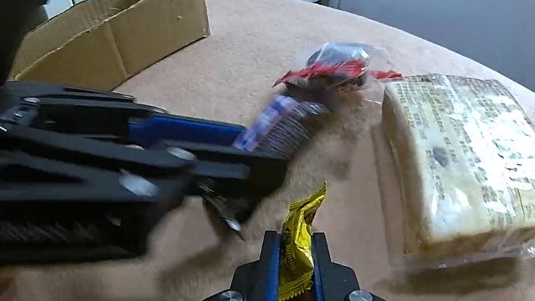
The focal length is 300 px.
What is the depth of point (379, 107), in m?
0.189
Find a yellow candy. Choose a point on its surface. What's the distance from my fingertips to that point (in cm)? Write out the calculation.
Where the fingertips would meet: pixel (293, 248), depth ≈ 12.9 cm
Yellow candy: pixel (297, 249), depth ≈ 10.5 cm
Ahead = object depth - fingertip depth = 10.5 - 12.9 = -2.4 cm
Right of the fingertips ≈ 0.1 cm
Down from the fingertips ≈ -0.6 cm
Distance = √(ahead² + right² + down²) = √((-2.4)² + 0.1² + (-0.6)²) = 2.5 cm
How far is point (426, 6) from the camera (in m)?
0.560
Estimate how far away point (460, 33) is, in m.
0.547
